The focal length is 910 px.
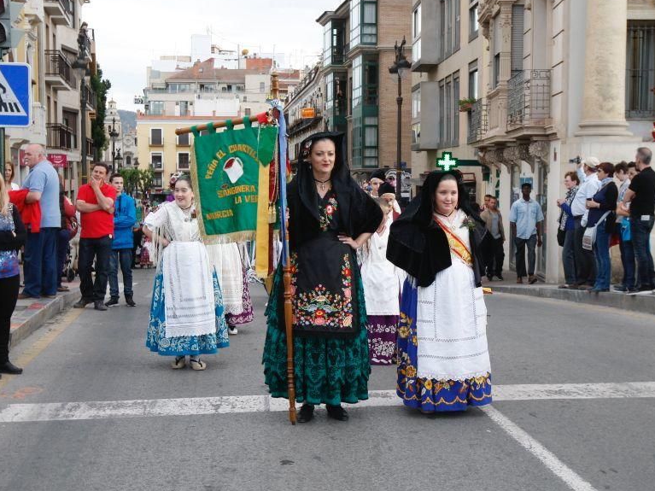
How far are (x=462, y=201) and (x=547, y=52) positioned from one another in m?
16.0

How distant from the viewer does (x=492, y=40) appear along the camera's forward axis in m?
26.9

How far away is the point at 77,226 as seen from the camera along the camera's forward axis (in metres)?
15.8

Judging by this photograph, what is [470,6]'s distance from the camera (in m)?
31.9

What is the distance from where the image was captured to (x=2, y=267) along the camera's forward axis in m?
7.72

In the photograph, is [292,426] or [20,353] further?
[20,353]

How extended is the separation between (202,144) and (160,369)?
8.55 ft

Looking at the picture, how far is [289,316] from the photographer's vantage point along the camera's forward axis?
20.1 feet

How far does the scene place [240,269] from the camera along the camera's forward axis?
11128mm

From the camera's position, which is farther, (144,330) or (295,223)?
(144,330)

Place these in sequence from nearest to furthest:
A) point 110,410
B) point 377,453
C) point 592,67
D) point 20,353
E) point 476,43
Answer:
1. point 377,453
2. point 110,410
3. point 20,353
4. point 592,67
5. point 476,43

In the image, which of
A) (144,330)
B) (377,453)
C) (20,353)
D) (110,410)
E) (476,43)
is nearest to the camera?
(377,453)

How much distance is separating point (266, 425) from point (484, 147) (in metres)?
22.1

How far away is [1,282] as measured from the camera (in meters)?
7.81

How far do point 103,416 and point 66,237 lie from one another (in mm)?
8292

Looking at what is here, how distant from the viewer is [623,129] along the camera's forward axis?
1917cm

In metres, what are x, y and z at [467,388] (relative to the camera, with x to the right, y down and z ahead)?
(0.99, 1.00, 6.38)

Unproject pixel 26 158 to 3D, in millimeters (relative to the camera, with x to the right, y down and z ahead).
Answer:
(-4181, -1208, 12684)

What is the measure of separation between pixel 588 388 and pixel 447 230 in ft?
6.20

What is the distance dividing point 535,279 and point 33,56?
2693 centimetres

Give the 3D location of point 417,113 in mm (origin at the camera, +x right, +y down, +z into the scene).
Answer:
(3979, -5871, 40272)

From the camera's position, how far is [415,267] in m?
6.48

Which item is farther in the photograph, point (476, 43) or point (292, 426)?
point (476, 43)
